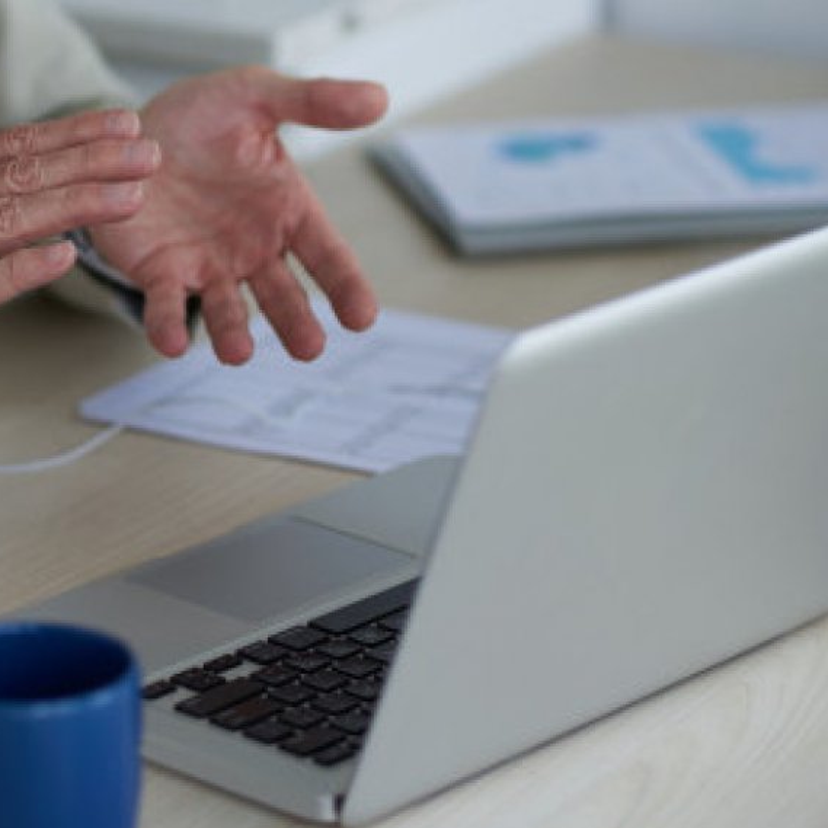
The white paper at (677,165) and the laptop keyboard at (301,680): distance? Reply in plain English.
The actual distance between the white paper at (677,165) and the laptop keyboard at (301,680) is close to 0.72 metres.
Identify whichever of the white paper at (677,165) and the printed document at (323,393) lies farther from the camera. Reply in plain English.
For the white paper at (677,165) versus the printed document at (323,393), the deeper object is the white paper.
